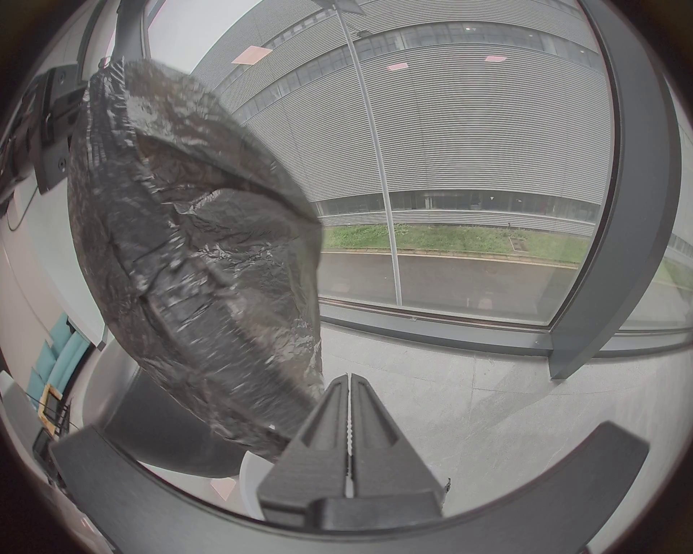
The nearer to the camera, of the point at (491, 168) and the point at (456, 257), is the point at (491, 168).
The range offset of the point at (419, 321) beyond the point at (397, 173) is 211 mm.
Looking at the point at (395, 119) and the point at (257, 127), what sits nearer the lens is the point at (395, 119).
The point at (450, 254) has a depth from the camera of 441 mm.
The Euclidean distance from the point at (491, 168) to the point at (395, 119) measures 213 mm.
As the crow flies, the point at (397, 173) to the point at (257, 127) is 410 mm.
